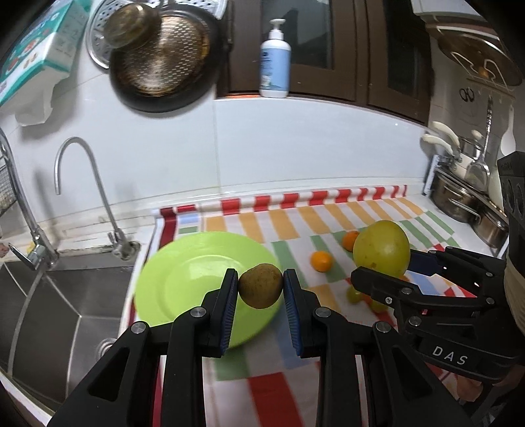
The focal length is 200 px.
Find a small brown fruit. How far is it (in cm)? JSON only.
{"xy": [260, 285], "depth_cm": 10.8}
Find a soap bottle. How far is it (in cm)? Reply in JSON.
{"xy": [274, 59], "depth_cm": 29.8}
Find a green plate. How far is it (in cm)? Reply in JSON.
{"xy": [183, 282], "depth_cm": 28.2}
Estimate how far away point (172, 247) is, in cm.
32.7
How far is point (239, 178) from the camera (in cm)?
42.8
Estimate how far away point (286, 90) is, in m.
0.352
